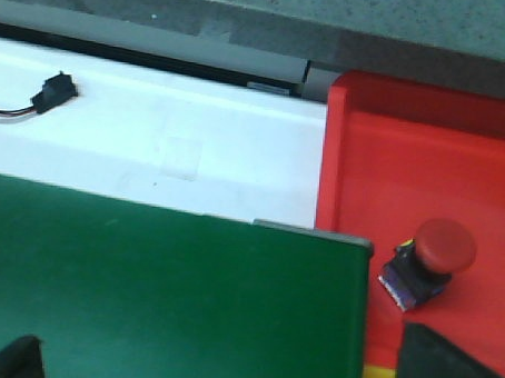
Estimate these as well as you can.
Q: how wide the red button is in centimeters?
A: approx. 3.8 cm
